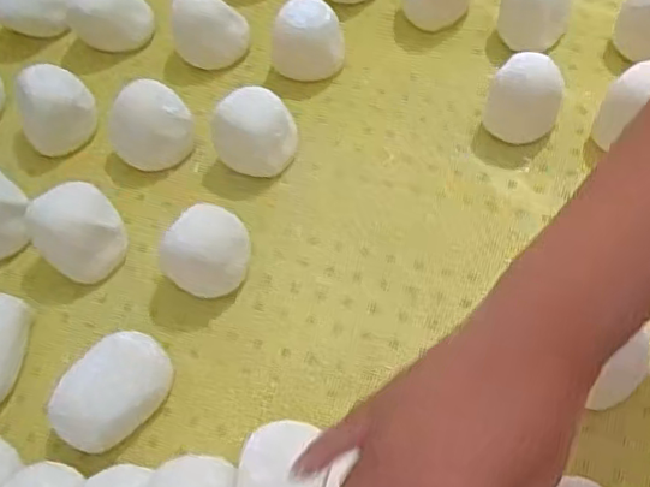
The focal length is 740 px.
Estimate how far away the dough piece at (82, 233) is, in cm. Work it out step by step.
Edges: (46, 191), (110, 275)
True size ≈ 7.5 cm
Size in pixels = √((110 − 46)² + (275 − 191)²) = 106 px
Depth = focal length × true size ÷ size in pixels = 740 × 7.5 ÷ 106 = 52.4 cm
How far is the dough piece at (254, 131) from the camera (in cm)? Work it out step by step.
Edges: (254, 86), (254, 177)
True size ≈ 6.8 cm
Size in pixels = 177 − 86 = 91 px
Depth = focal length × true size ÷ size in pixels = 740 × 6.8 ÷ 91 = 55.3 cm
